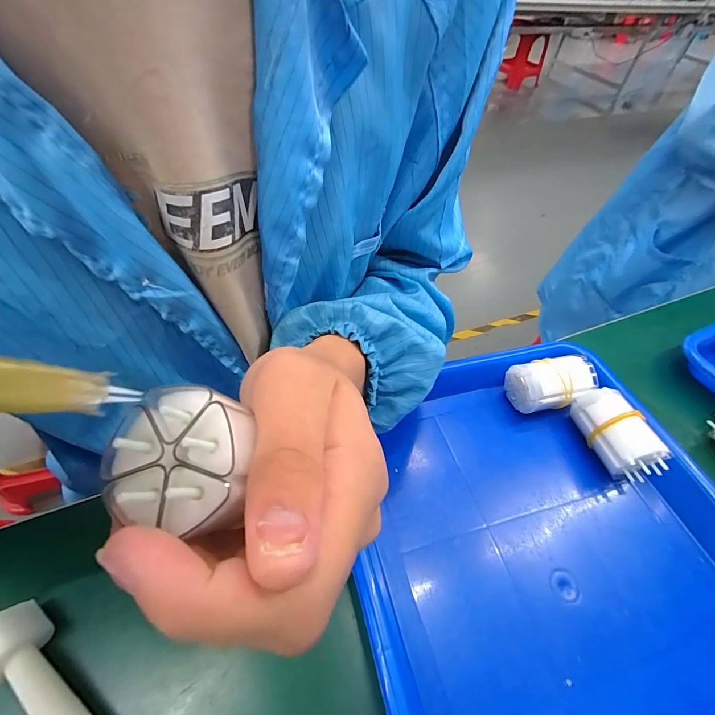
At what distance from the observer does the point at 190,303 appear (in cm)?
17.3

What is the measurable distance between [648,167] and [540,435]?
0.637m

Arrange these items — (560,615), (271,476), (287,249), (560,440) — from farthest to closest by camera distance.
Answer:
(560,440)
(560,615)
(287,249)
(271,476)

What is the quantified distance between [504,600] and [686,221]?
702 mm

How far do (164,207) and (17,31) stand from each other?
59mm

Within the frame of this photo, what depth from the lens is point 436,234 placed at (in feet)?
0.936

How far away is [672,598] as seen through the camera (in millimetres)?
222

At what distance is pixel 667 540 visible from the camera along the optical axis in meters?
0.243

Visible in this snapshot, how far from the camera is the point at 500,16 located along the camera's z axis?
0.647 feet

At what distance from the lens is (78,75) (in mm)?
117

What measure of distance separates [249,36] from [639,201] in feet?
2.547

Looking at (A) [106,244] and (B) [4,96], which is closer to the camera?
(B) [4,96]

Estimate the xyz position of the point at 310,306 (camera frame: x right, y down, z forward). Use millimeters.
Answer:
(-27, -29, 204)

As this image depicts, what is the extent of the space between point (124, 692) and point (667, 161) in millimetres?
917

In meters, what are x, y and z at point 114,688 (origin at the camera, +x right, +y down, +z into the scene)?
(-0.133, 0.182, 0.198)

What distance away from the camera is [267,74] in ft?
0.439

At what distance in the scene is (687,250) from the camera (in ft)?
1.942

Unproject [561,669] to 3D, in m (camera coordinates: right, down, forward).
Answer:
(0.111, 0.170, 0.197)

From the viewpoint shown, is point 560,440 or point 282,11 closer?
point 282,11

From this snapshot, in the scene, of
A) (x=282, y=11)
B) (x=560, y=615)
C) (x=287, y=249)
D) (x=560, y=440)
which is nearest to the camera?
(x=282, y=11)

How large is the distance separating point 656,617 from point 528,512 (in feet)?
0.274

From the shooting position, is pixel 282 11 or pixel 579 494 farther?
pixel 579 494

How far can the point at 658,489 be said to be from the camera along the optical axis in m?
0.260
